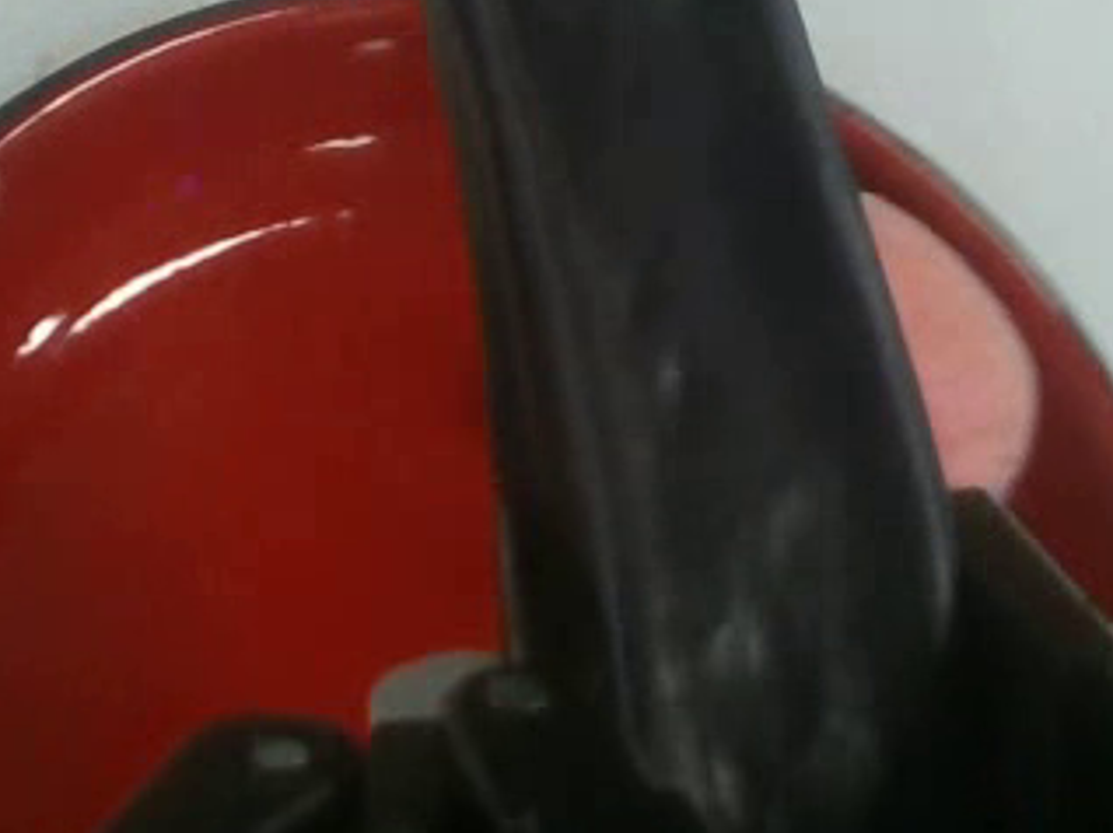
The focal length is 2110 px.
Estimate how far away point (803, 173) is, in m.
0.17
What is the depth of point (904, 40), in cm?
43.7
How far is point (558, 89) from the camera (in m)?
0.17
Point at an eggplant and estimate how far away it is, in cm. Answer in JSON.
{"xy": [652, 299], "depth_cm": 16.9}
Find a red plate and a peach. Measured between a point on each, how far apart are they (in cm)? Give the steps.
Red plate: at (96, 537), depth ≈ 36.8 cm
Peach: at (950, 348), depth ≈ 35.6 cm
Gap in the image plane ≈ 14.9 cm
Depth gap = 36.8 − 35.6 = 1.2 cm
Straight-line distance = √(gap in the image plane² + depth gap²) = √(14.9² + 1.2²) = 14.9 cm
